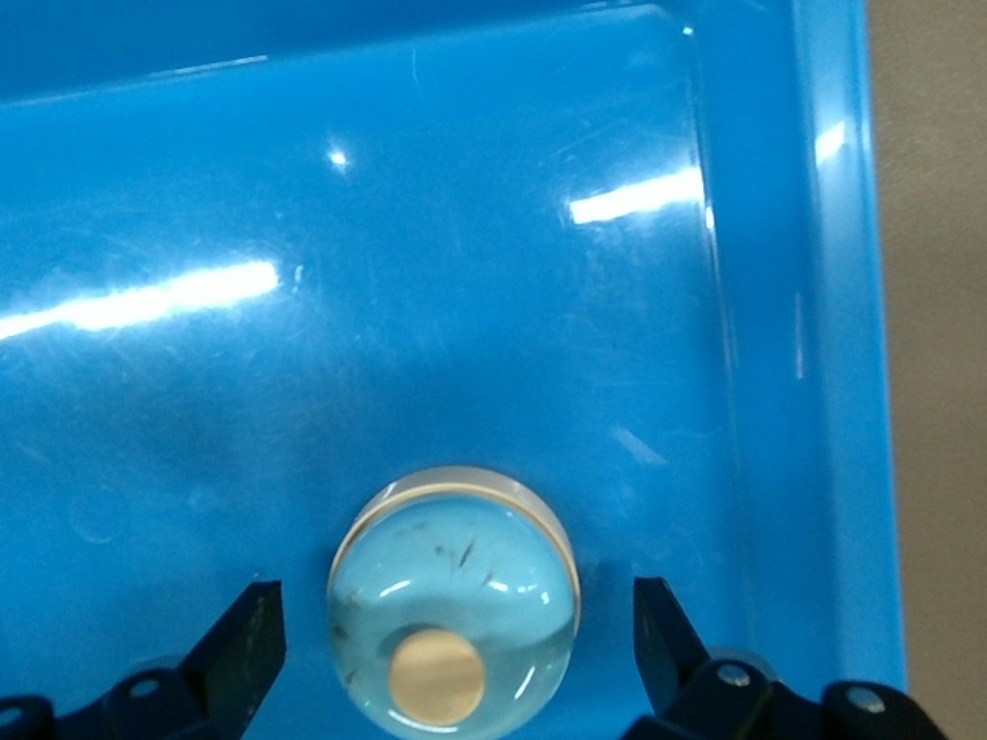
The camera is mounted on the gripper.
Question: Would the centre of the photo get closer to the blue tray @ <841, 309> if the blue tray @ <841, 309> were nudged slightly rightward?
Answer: No

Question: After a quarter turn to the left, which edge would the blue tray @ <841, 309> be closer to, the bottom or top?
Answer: Top

